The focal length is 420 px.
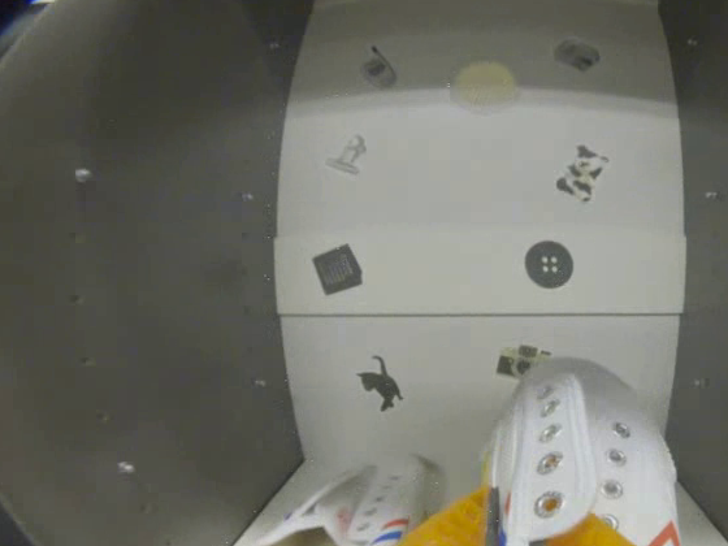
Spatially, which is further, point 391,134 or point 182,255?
point 391,134

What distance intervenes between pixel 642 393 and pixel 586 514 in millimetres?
262

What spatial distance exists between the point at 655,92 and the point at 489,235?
230 mm

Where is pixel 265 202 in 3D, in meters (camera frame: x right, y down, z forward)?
(-0.088, -0.070, 0.350)

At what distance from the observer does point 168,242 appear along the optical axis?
238mm

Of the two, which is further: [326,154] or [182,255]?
[326,154]

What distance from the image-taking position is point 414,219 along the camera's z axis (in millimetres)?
338

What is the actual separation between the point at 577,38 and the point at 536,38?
0.135 ft

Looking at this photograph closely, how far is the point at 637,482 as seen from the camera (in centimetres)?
10.5

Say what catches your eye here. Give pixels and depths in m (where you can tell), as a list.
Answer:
- white back panel (479, 186): 0.326 m
- open shoe cabinet (102, 277)
- white shoe (576, 440): 0.124 m

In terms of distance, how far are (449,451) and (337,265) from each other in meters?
0.206

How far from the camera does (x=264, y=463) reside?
308 millimetres

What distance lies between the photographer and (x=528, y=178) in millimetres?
315

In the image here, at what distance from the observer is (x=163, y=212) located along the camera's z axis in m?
0.232

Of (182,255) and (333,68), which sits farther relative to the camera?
(333,68)

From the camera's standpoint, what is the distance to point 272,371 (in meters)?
0.346

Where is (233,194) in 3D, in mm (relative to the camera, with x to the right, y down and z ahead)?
(-103, -69, 303)

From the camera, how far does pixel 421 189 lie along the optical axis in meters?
0.337
